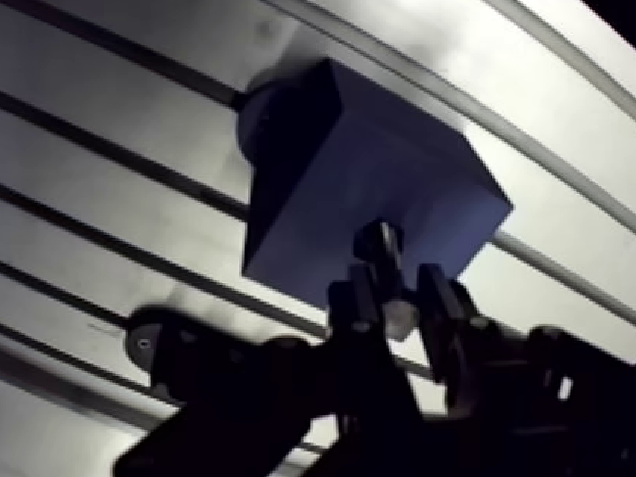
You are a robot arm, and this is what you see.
Compared with the square blue plastic block at (322,170), is pixel (102,432) closer to the camera? Write 1 for yes and 0 for no.
0
Estimate how far the square blue plastic block at (322,170) lies from pixel (417,96) in the physical scene. Answer in a sentence.
The distance is about 0.085 metres.
Can you tell how far pixel (532,59) is from the camera? Tell me briefly.
Roughly 0.238 metres from the viewpoint.
Can you tell me which is farther away, pixel (351,229) or pixel (301,446)? Answer in a sentence.
Pixel (301,446) is the farther one.
